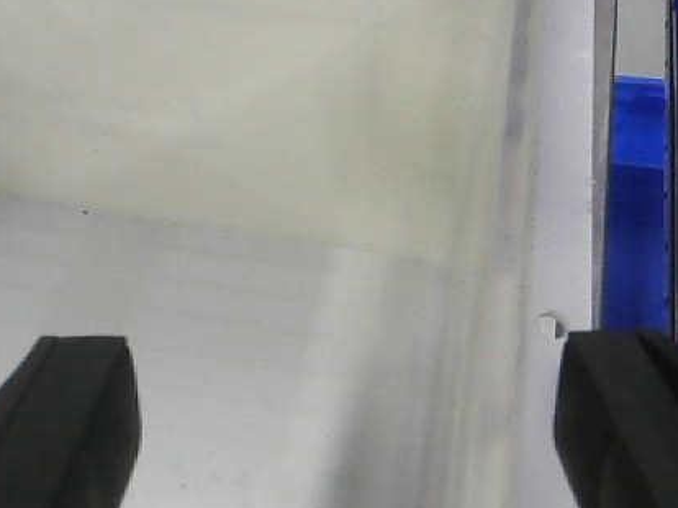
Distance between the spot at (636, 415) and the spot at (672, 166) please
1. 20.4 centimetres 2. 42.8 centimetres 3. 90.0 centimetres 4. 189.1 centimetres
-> 2.
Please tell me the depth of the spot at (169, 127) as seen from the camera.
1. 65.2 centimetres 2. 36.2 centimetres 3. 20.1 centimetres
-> 2.
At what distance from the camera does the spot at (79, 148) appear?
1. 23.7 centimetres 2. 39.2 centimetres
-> 2.
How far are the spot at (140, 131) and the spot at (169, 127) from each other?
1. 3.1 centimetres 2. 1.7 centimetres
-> 2.
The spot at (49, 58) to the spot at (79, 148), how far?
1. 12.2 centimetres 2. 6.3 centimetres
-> 2.
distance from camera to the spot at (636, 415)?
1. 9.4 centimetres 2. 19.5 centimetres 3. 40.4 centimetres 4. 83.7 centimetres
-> 1.
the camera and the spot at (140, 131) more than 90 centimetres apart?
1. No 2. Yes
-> 1.
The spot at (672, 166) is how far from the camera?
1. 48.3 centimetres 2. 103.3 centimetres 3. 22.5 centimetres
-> 1.
